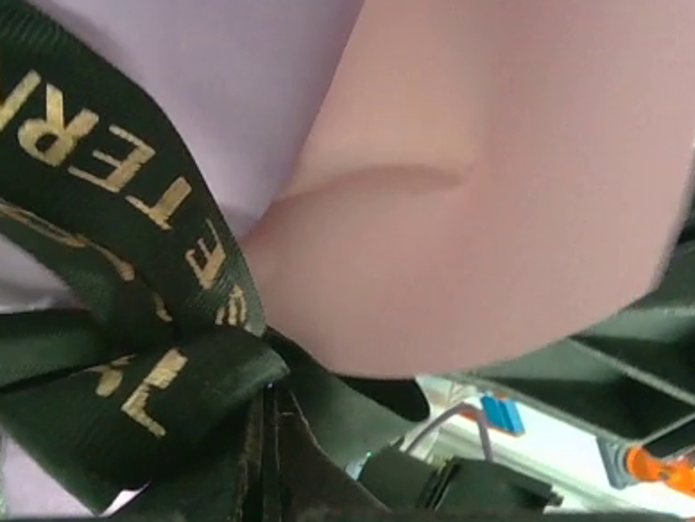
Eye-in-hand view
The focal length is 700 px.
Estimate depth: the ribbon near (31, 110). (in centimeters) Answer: Looks like 10.9 centimeters.
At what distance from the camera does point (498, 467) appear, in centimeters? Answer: Somewhere near 51.1 centimeters.
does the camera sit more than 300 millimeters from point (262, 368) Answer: No.
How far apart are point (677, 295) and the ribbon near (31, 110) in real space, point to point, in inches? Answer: About 5.4 inches apart.
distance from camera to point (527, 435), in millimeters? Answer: 869 millimeters, roughly.
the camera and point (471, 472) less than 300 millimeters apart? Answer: No.
